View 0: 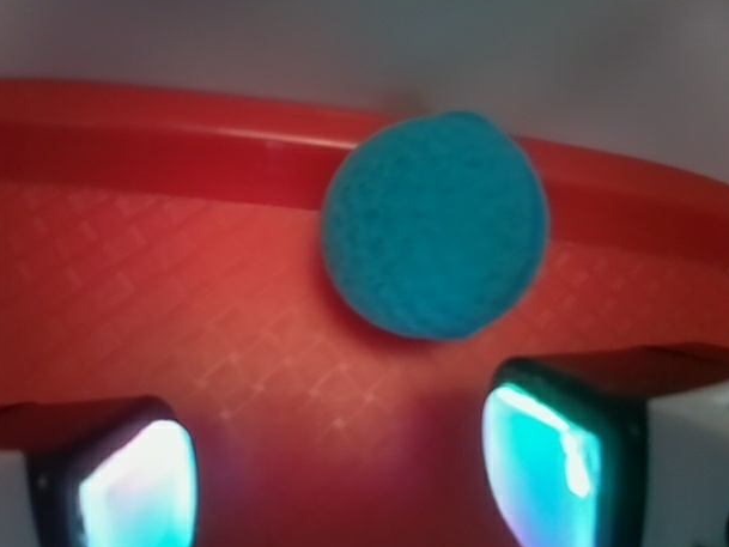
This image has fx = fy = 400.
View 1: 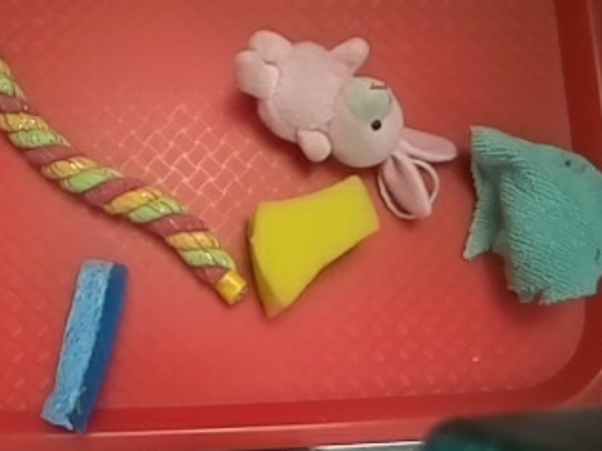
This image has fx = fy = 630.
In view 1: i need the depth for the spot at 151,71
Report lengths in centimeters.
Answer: 29.6 centimetres
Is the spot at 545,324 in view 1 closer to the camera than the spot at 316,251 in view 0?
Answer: No
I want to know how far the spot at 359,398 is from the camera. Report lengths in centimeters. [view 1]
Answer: 28.9 centimetres
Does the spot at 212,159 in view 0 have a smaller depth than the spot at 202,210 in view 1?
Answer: Yes
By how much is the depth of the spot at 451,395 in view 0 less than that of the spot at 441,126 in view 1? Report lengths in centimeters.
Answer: 23.1 centimetres
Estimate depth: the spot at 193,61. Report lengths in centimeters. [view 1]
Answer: 30.1 centimetres
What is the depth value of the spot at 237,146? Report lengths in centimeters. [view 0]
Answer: 8.0 centimetres
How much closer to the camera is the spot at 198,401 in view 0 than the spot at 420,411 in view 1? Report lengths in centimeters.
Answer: 20.9 centimetres
